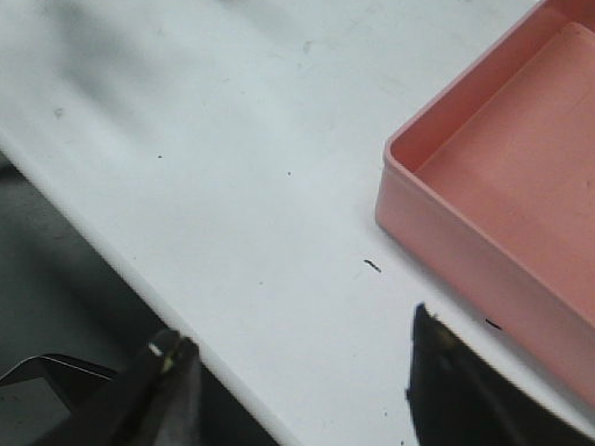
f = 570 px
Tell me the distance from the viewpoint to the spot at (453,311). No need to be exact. 43 cm
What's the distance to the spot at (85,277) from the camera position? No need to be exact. 116 cm
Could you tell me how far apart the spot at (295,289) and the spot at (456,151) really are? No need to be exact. 18 cm
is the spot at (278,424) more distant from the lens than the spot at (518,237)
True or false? false
